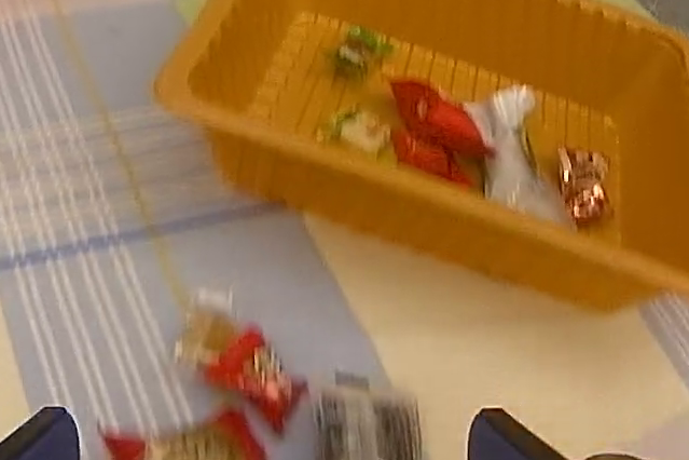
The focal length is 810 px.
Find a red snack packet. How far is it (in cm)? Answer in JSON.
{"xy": [430, 115], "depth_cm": 40.3}
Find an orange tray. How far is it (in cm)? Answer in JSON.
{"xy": [471, 27], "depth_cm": 47.8}
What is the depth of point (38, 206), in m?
0.371
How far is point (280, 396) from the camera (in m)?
0.311
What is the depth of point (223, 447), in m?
0.278
